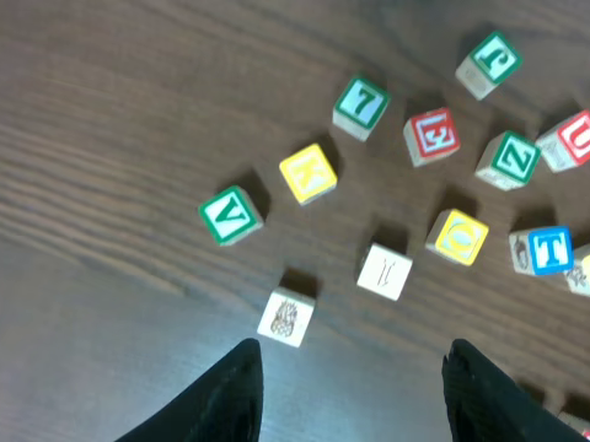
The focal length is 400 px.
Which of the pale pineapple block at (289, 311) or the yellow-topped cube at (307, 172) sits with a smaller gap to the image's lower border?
The pale pineapple block.
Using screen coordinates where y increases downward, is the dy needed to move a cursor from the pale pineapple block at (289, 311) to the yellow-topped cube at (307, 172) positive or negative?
Negative.
